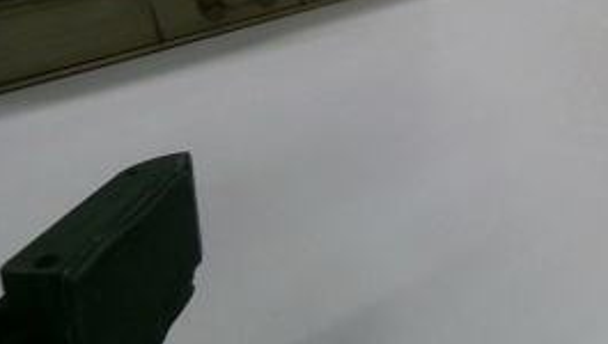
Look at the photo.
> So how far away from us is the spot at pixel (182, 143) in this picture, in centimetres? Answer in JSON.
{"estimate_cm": 19.6}
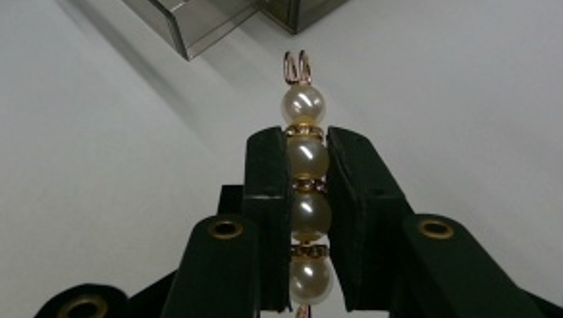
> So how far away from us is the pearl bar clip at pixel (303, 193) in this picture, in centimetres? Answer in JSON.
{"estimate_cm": 9.4}
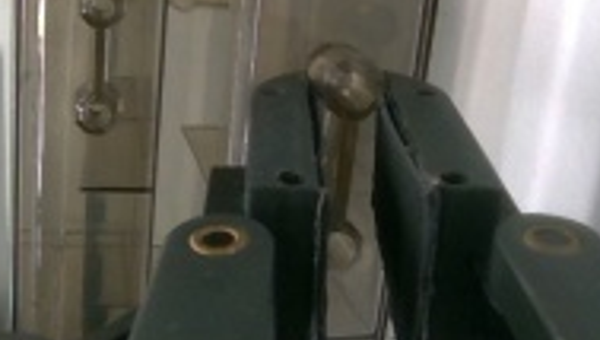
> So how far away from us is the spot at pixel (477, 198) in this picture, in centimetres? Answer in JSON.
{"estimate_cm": 7.9}
